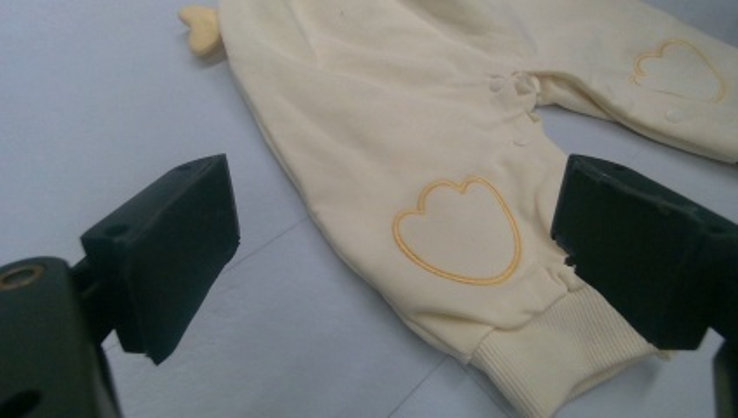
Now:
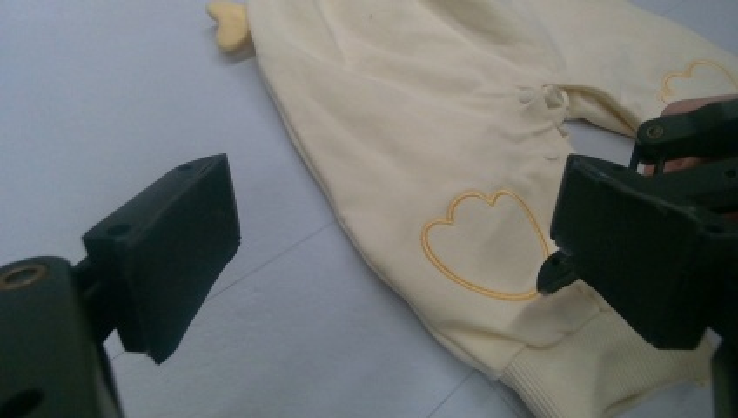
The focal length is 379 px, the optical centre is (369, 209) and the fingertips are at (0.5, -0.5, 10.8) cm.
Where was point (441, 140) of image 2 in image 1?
[412, 131]
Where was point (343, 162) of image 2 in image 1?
[315, 159]
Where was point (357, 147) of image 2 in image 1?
[329, 143]
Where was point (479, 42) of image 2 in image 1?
[451, 33]
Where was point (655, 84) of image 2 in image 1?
[627, 66]
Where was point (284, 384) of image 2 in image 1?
[261, 377]
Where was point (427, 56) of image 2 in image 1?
[399, 50]
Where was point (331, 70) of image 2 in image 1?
[302, 68]
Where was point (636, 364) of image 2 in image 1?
[603, 341]
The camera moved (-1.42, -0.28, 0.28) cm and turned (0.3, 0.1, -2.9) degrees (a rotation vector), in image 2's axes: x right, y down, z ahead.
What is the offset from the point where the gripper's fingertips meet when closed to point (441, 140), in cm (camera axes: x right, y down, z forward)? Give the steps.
In image 1: (412, 131)
Lens distortion: small
Without the rotation = (412, 131) rotated by (-0.3, -0.1, 2.9) degrees = (415, 135)
Parallax in x = 415 - 441 = -26 px
Pixels from centre = 415 - 369 = 46 px
Depth = (focal length · move right - pixels from centre · move ahead) / parallax = (379 · (-1.42) - 46 · 0.28) / (-26) = (-538.18 - 12.88) / (-26) = -551.06 / (-26) = 21.2 cm
Right of the camera = (x - centre x) · depth / focal length = (441 - 369) · 21.2 / 379 = 4.0 cm
Down from the camera = (y - centre y) · depth / focal length = (140 - 209) · 21.2 / 379 = -3.9 cm
Offset = (right, down, depth) - fingertips = (4.0, -3.9, 21.2) - (0.5, -0.5, 10.8) = (3.5, -3.4, 10.4) cm
Is that point where the fingertips would close? no
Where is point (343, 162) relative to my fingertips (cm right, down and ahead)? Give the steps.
In image 1: (315, 159)
Lens distortion: small
Without the rotation = (315, 159) rotated by (-0.3, -0.1, 2.9) degrees = (317, 158)
Parallax in x = 317 - 343 = -26 px
Pixels from centre = 317 - 369 = -52 px
Depth = (focal length · move right - pixels from centre · move ahead) / parallax = (379 · (-1.42) - (-52) · 0.28) / (-26) = (-538.18 - (-14.56)) / (-26) = -523.62 / (-26) = 20.1 cm
Right of the camera = (x - centre x) · depth / focal length = (343 - 369) · 20.1 / 379 = -1.4 cm
Down from the camera = (y - centre y) · depth / focal length = (162 - 209) · 20.1 / 379 = -2.5 cm
Offset = (right, down, depth) - fingertips = (-1.4, -2.5, 20.1) - (0.5, -0.5, 10.8) = (-1.9, -2.0, 9.3) cm
Is that point where the fingertips would close? no
